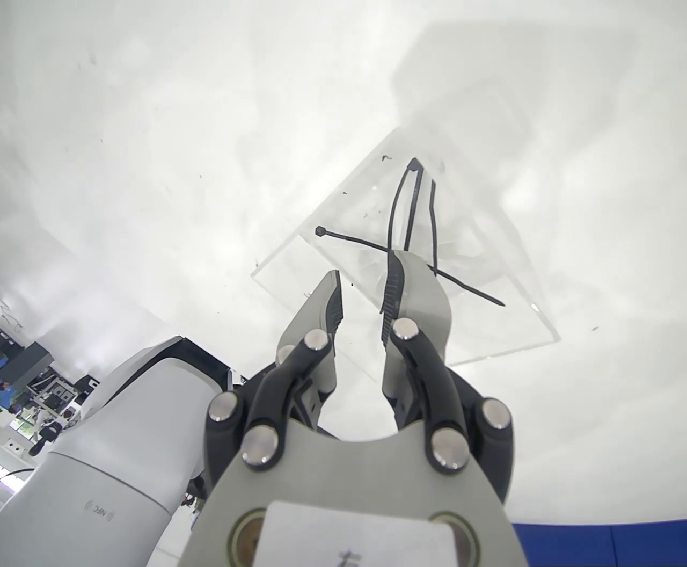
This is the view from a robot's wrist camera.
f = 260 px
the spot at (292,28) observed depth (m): 0.089
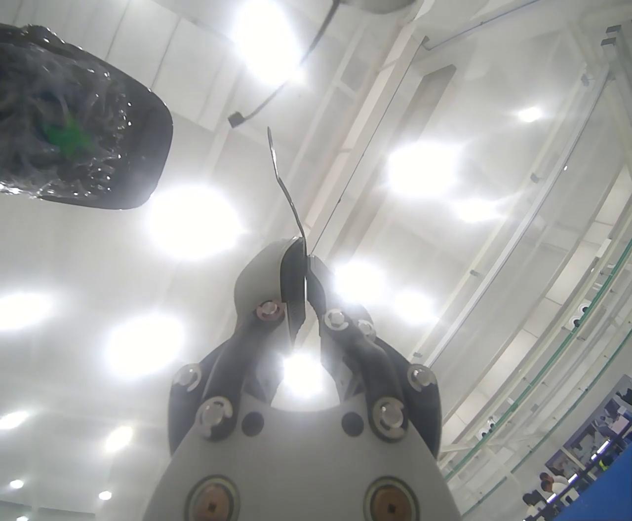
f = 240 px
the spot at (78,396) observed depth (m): 3.615
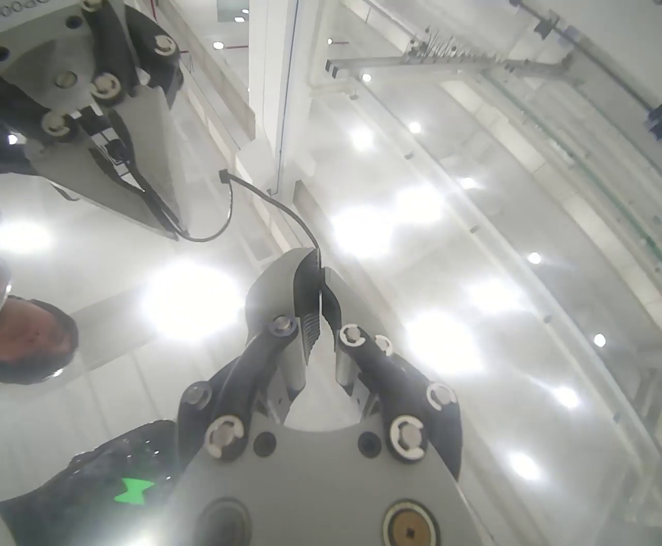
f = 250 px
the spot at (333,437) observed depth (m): 0.061
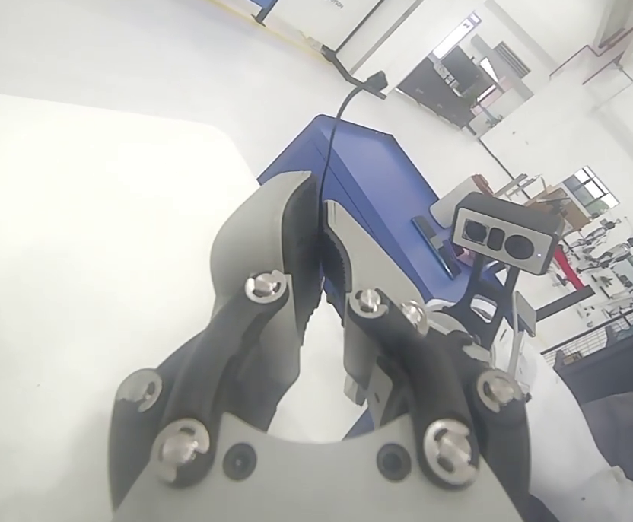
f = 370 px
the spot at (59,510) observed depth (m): 0.297
